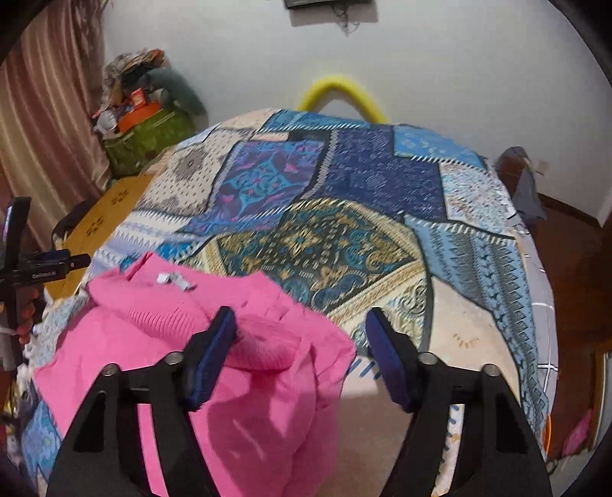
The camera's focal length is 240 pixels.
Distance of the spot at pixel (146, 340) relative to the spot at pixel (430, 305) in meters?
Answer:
0.224
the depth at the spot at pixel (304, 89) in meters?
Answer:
1.018
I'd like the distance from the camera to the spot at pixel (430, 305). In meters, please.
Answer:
0.156
